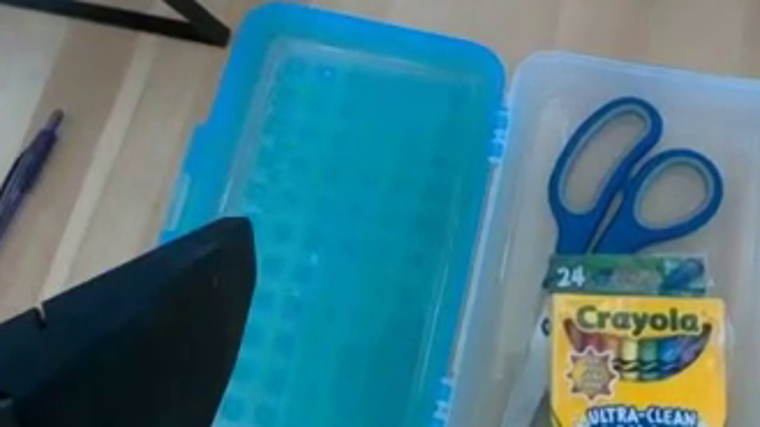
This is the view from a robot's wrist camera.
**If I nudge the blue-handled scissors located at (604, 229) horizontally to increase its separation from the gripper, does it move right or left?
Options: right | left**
right

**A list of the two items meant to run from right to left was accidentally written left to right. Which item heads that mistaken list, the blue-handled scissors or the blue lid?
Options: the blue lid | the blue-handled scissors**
the blue lid

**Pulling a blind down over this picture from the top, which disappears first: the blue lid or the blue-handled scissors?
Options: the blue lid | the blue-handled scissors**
the blue lid

